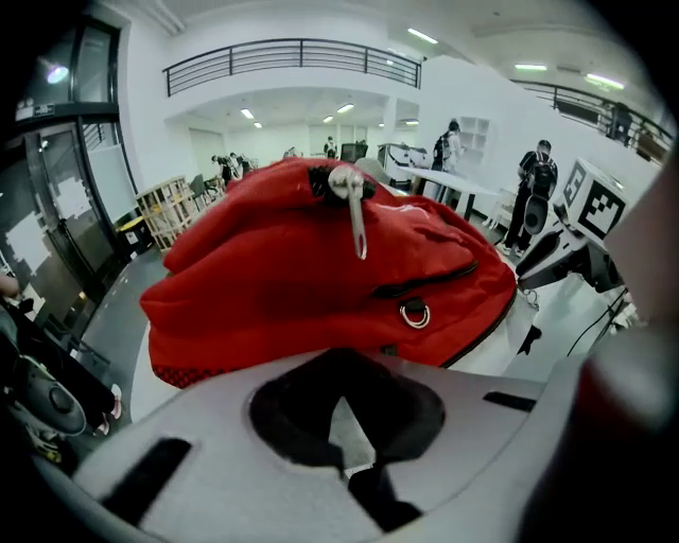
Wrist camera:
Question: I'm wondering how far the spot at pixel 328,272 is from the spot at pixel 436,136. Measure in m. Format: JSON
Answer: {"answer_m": 4.531}

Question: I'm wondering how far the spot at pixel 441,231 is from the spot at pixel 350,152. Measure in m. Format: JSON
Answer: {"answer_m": 2.911}

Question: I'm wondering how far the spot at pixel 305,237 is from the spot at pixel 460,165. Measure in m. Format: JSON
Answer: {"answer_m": 3.916}

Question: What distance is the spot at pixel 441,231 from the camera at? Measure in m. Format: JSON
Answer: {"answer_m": 0.163}

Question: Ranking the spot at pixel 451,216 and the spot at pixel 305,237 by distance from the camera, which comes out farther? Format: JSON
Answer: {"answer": "spot at pixel 451,216"}

